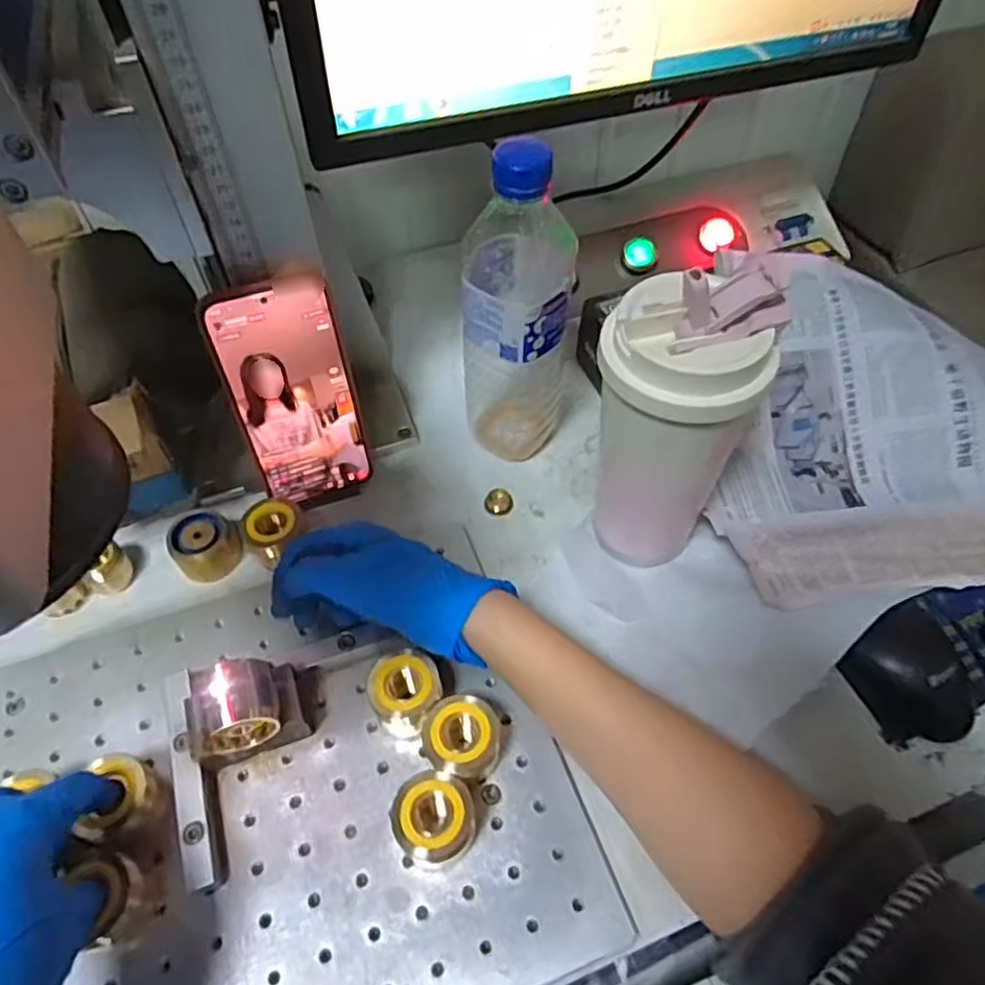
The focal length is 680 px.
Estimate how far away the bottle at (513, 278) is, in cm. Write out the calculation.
Edges: (519, 136), (519, 461)
Actual size across the line of sight ~ 21.4 cm
Apparent size = 461 - 136 = 325 px
Distance from the camera = focal length * actual size / apparent size = 680 * 21.4 / 325 = 44.8 cm
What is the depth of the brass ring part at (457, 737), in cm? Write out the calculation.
Edges: (463, 694), (463, 779)
Actual size across the line of sight ~ 4.7 cm
Apparent size = 779 - 694 = 85 px
Distance from the camera = focal length * actual size / apparent size = 680 * 4.7 / 85 = 37.6 cm
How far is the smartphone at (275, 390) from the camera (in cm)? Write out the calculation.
Edges: (260, 283), (319, 503)
Actual size across the line of sight ~ 14.9 cm
Apparent size = sqrt((319 - 260)**2 + (503 - 283)**2) = 228 px
Distance from the camera = focal length * actual size / apparent size = 680 * 14.9 / 228 = 44.4 cm
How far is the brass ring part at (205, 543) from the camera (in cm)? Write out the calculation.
Edges: (167, 547), (244, 547)
Actual size across the line of sight ~ 5.2 cm
Apparent size = 244 - 167 = 77 px
Distance from the camera = focal length * actual size / apparent size = 680 * 5.2 / 77 = 45.9 cm
